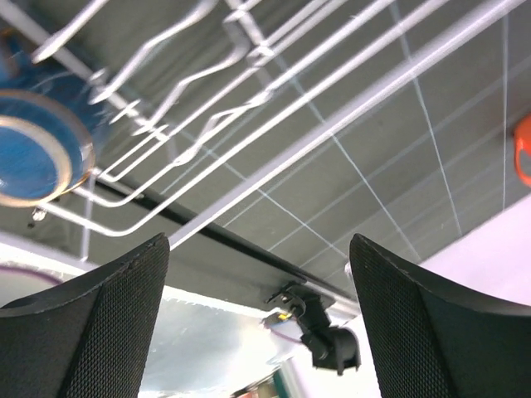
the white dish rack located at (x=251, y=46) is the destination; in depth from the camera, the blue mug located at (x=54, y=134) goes farther
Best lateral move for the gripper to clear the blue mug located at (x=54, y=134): right.
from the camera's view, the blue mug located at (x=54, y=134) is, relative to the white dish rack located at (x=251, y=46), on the left.
